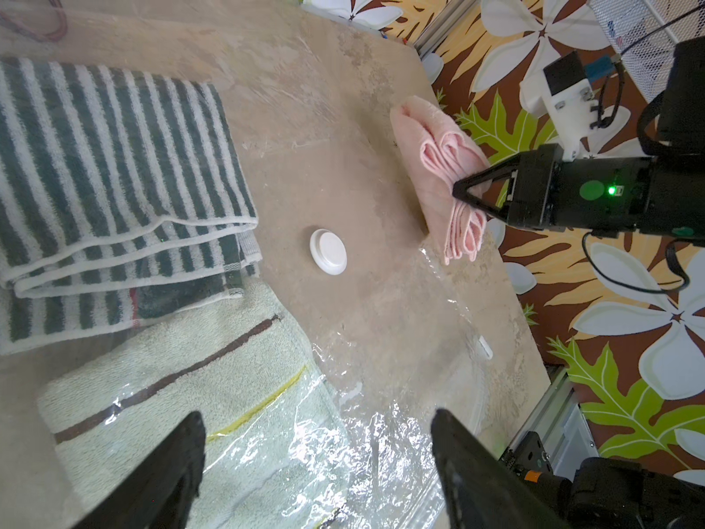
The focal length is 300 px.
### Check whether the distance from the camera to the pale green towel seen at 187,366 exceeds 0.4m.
no

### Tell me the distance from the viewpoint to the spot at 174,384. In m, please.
0.197m

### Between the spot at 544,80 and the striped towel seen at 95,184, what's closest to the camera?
the striped towel seen at 95,184

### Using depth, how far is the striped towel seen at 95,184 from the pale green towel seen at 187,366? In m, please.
0.143m

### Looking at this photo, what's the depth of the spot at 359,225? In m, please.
0.406m

